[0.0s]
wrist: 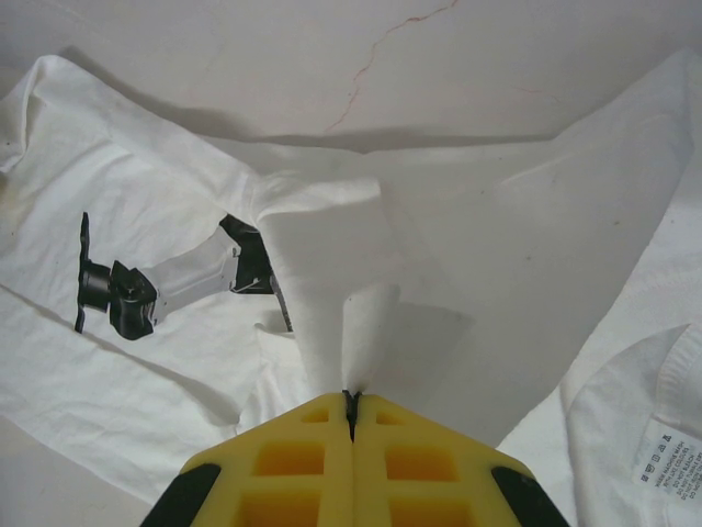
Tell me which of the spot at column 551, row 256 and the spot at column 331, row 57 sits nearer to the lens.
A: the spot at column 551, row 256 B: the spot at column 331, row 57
A
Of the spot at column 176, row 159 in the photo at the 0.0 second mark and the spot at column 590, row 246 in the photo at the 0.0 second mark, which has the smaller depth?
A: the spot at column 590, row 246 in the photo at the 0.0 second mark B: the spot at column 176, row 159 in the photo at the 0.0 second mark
A
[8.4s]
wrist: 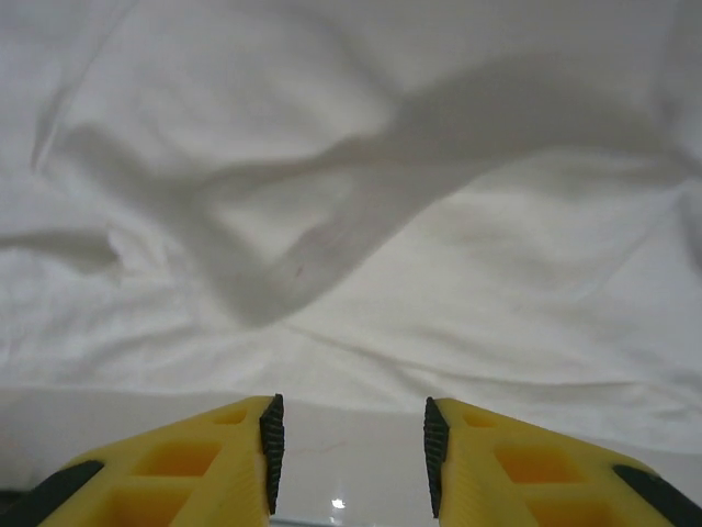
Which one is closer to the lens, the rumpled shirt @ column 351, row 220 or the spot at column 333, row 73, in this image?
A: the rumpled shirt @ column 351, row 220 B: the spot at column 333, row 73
B
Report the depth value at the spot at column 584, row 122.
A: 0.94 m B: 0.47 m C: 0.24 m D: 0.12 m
D
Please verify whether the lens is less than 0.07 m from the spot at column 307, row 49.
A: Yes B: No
B
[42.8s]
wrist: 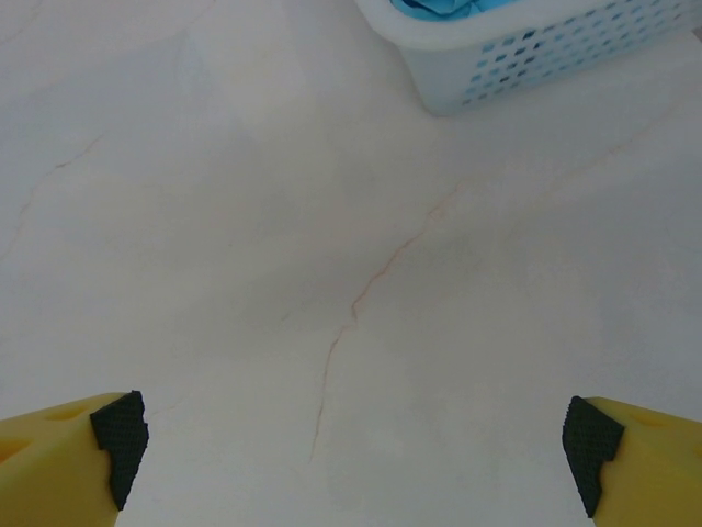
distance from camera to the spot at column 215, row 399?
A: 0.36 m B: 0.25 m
B
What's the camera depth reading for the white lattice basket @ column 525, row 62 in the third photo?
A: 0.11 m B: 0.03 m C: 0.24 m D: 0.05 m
C
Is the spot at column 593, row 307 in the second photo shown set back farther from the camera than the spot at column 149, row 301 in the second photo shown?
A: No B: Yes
A
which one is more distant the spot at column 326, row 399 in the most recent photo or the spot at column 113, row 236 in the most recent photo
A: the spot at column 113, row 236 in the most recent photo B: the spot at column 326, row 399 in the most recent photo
A
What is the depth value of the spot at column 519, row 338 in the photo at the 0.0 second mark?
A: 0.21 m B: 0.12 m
A
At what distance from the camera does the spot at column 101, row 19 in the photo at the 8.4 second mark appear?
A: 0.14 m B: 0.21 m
A
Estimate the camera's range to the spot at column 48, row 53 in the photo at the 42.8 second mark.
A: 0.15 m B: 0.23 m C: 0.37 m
C
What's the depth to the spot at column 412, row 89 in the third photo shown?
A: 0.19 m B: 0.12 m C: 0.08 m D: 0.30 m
D
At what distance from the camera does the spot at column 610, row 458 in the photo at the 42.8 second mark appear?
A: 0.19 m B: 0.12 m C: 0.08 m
C
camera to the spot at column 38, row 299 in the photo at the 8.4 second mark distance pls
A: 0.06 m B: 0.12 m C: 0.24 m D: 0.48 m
C
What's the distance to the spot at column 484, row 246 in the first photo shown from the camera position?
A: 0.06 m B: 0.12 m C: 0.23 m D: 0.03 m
C
